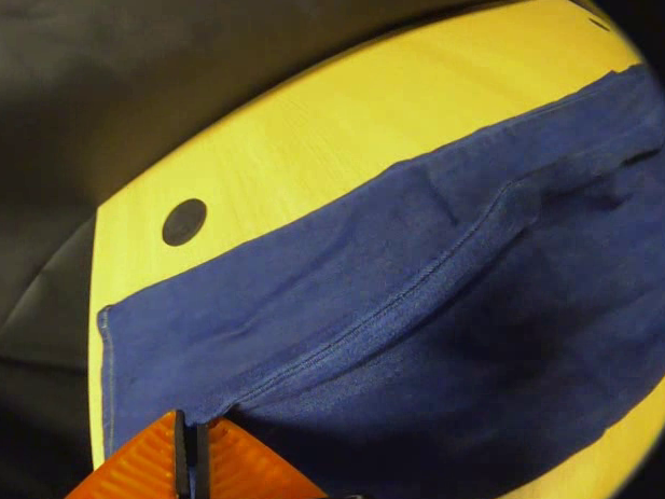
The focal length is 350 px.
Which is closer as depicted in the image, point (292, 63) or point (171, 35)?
point (171, 35)

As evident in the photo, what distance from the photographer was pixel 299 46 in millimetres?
360

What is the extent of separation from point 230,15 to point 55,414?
2.345 ft

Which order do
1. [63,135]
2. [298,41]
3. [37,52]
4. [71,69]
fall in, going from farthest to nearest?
[298,41]
[63,135]
[71,69]
[37,52]

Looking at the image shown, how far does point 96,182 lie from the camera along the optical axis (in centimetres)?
37.1

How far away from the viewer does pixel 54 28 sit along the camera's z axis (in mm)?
189

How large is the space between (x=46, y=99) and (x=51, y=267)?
336mm

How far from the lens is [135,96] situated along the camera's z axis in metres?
0.31

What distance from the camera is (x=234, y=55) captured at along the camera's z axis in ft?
1.08

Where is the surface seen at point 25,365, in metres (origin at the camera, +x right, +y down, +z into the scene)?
(-0.524, 0.242, 0.395)

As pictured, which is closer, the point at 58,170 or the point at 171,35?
the point at 171,35

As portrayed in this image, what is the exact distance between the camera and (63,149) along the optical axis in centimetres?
30.3

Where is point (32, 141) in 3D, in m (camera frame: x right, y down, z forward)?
(-0.326, -0.158, 0.269)

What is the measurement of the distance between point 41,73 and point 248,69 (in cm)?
23.6

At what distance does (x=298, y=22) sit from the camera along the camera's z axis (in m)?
0.33

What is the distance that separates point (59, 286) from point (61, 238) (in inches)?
4.70

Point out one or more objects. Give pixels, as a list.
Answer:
- yellow wooden table (347,124)

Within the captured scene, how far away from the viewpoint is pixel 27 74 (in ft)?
0.68
